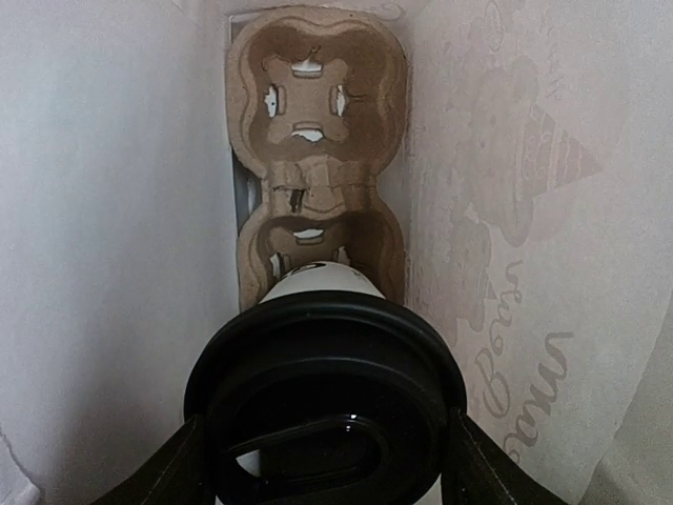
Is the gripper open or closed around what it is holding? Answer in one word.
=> Closed
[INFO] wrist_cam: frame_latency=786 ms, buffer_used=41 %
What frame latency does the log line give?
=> 786 ms
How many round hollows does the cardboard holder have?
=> The cardboard holder has two round hollows.
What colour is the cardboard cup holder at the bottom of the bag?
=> The cardboard cup holder is brown.
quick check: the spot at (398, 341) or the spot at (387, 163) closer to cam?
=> The spot at (398, 341)
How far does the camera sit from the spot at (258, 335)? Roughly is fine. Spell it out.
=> Nine centimetres
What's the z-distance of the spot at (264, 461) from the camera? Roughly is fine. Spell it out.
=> Eight centimetres
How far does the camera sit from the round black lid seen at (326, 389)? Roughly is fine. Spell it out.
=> Eight centimetres
